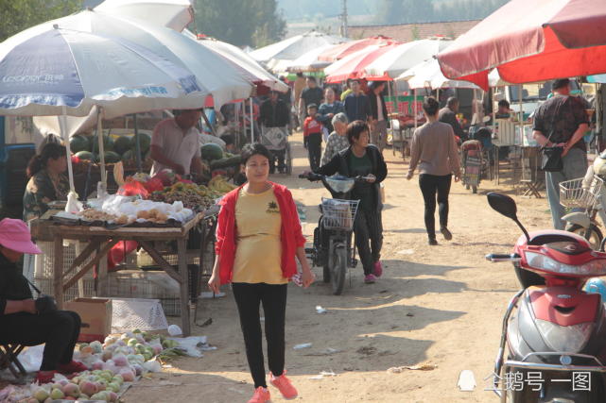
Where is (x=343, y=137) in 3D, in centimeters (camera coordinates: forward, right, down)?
(1317, 60, -95)

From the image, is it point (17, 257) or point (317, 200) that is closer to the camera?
point (17, 257)

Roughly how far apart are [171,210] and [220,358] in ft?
4.76

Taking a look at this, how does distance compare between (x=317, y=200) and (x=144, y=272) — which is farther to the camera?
(x=317, y=200)

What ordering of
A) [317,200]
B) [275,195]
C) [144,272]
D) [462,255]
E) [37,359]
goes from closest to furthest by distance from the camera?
1. [275,195]
2. [37,359]
3. [144,272]
4. [462,255]
5. [317,200]

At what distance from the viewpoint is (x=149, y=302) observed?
8.31 meters

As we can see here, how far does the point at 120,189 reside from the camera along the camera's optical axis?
29.8ft

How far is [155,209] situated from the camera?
8023mm

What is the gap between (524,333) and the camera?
461cm

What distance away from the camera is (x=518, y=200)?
1652 cm

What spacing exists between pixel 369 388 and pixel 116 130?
403 inches

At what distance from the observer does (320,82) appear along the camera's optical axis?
51.3 m

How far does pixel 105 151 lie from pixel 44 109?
19.1ft

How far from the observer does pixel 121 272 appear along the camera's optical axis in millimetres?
9227

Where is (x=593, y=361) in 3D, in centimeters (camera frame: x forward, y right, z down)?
(443, 144, 79)

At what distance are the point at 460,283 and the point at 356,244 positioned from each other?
1.24 meters

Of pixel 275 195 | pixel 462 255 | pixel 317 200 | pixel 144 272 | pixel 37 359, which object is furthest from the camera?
pixel 317 200

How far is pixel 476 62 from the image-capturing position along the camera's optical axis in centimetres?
651

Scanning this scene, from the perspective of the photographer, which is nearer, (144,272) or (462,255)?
(144,272)

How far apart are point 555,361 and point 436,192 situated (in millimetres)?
8193

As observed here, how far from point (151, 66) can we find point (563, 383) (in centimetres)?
536

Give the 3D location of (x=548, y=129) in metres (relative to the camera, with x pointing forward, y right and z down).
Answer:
(10.43, 2.87, -0.84)

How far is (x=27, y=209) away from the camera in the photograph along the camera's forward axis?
9.32 m
